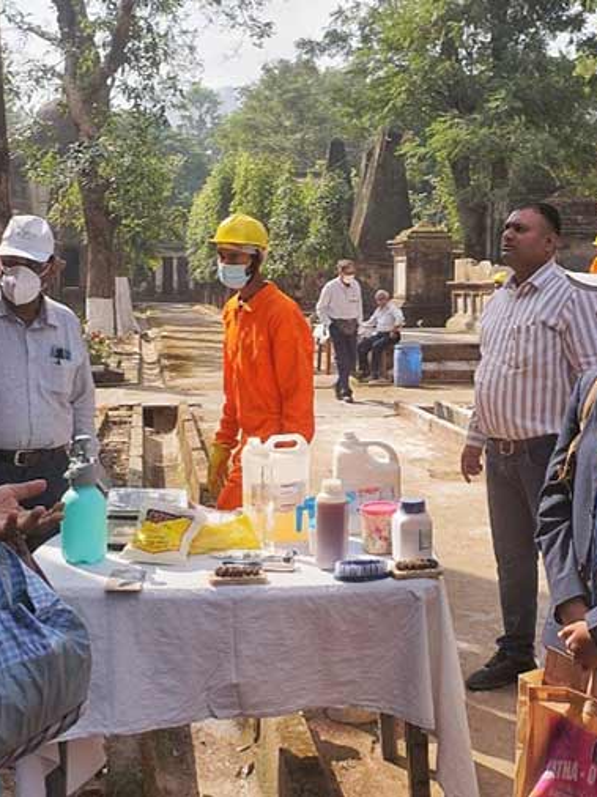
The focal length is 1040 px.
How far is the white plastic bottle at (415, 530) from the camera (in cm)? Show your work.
Edges: (410, 497), (412, 562)
Real size ≈ 21.5 cm
Size in pixels = √((412 - 410)² + (562 - 497)²) = 65 px
Depth = focal length · real size / size in pixels = 1040 · 21.5 / 65 = 344.0 cm
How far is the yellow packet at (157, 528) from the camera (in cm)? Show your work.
Edges: (129, 546), (193, 515)
Real size ≈ 24.1 cm
Size in pixels = √((193 - 129)² + (546 - 515)²) = 71 px
Depth = focal length · real size / size in pixels = 1040 · 24.1 / 71 = 353.0 cm
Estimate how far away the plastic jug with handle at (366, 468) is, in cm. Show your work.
Edges: (353, 432), (353, 515)
Real size ≈ 31.3 cm
Size in pixels = 515 - 432 = 83 px
Depth = focal length · real size / size in pixels = 1040 · 31.3 / 83 = 392.2 cm
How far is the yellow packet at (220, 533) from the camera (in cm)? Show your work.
Edges: (189, 546), (260, 539)
Real size ≈ 24.8 cm
Size in pixels = √((260 - 189)² + (546 - 539)²) = 71 px
Depth = focal length · real size / size in pixels = 1040 · 24.8 / 71 = 363.3 cm
